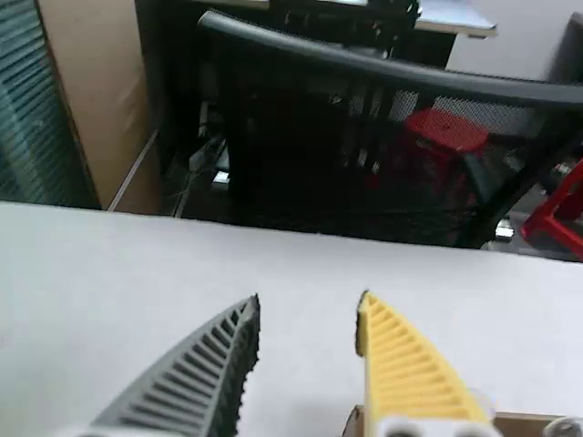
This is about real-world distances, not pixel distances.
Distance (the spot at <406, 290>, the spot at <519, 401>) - 0.125 m
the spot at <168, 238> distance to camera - 0.388 m
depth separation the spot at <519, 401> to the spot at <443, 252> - 0.087 m
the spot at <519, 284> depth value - 0.420 m
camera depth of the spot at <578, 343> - 0.387 m
